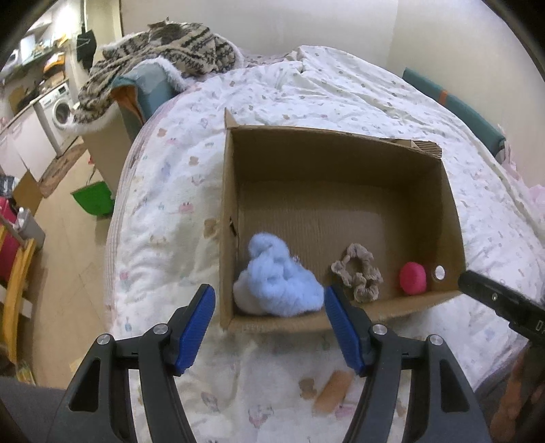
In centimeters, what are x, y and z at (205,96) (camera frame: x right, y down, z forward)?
(-18.0, -37.9, 48.2)

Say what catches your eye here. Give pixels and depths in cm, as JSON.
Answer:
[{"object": "bed", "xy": [307, 102], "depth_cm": 62.7}]

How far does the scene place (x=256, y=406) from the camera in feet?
0.54

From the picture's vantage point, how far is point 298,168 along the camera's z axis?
257 mm

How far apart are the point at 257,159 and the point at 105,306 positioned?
0.34m

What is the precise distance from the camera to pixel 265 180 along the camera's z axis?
282mm

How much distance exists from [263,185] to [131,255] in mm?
210

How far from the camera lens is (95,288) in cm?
68.0

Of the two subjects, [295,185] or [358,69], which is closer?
[295,185]

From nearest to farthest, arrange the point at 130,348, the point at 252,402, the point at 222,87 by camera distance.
the point at 130,348
the point at 252,402
the point at 222,87

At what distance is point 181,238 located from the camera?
0.894 ft

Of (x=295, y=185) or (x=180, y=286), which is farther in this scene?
(x=295, y=185)

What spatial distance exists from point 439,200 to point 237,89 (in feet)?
2.30

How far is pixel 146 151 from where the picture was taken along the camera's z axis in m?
0.32

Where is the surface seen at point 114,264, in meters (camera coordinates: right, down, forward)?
(-0.230, 0.048, 0.247)

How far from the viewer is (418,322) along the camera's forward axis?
8.43 inches

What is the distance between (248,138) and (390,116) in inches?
30.20

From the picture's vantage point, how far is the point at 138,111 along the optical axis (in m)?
0.34
